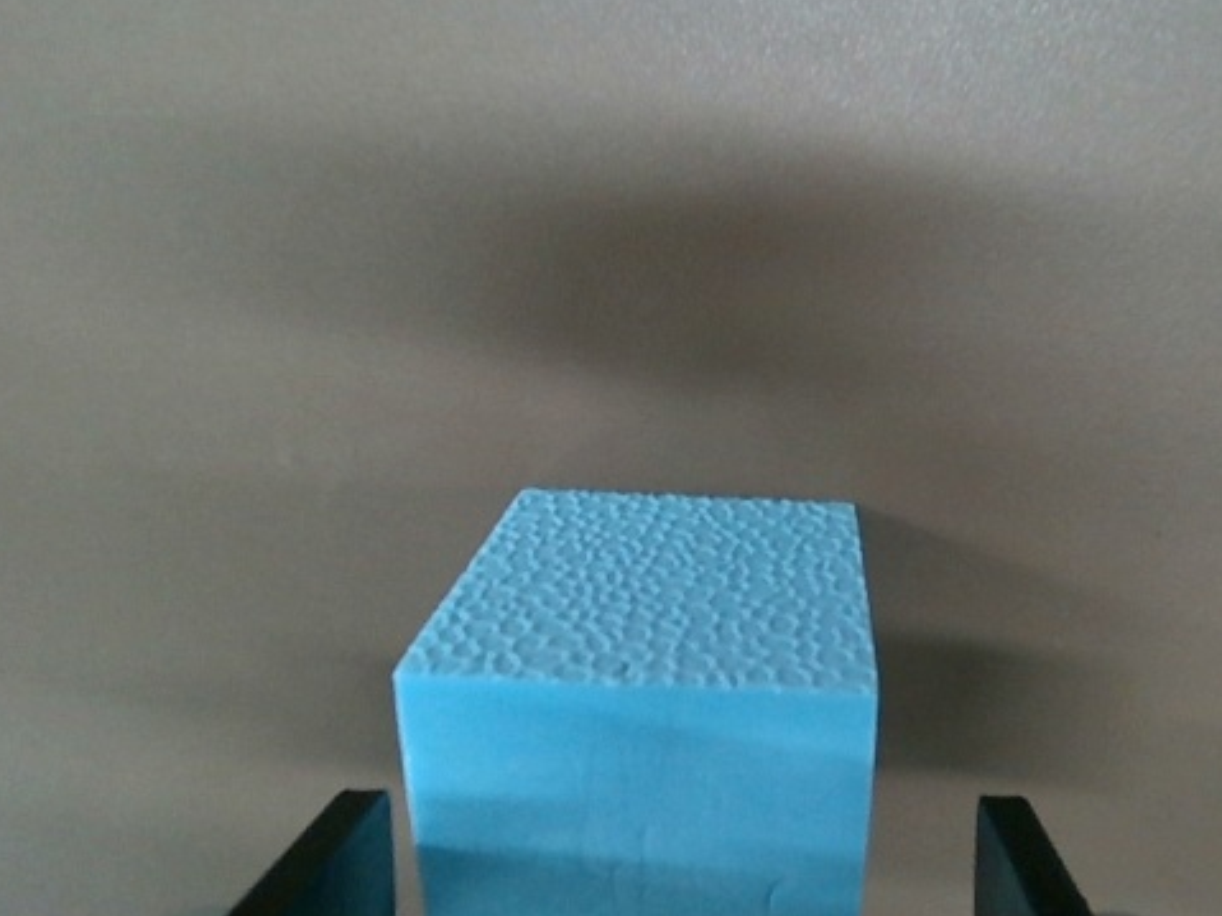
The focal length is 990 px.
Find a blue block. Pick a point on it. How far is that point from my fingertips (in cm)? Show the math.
Where the fingertips would meet: at (688, 813), depth ≈ 16.4 cm
Blue block: at (636, 695), depth ≈ 11.9 cm
Ahead = object depth - fingertip depth = 11.9 - 16.4 = -4.5 cm
Right of the fingertips ≈ -0.3 cm
Down from the fingertips ≈ -3.1 cm
Total distance = √(ahead² + right² + down²) = √((-4.5)² + (-0.3)² + (-3.1)²) = 5.5 cm
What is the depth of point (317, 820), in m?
0.137
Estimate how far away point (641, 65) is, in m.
0.151
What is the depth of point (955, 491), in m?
0.172
